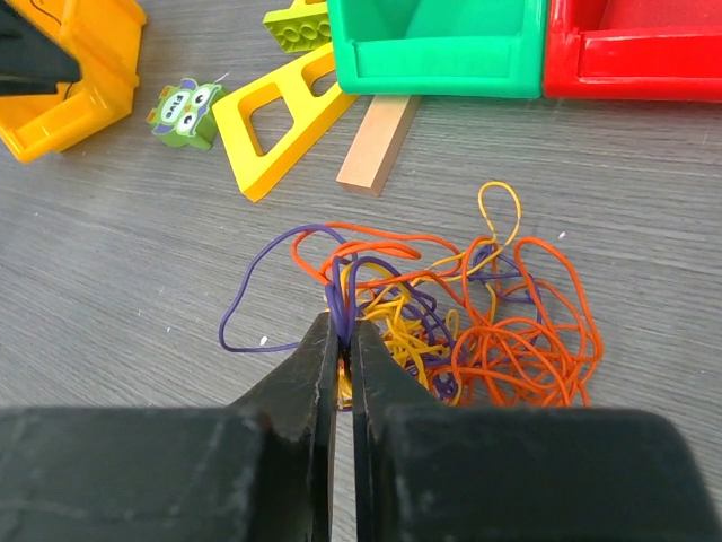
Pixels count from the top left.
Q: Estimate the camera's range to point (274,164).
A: 32.0 cm, roughly.
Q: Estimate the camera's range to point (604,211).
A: 23.2 cm, roughly.
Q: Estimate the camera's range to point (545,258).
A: 23.6 cm, roughly.
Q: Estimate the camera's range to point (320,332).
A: 12.6 cm, roughly.
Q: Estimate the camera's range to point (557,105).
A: 26.2 cm, roughly.
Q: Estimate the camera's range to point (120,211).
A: 39.9 cm, roughly.
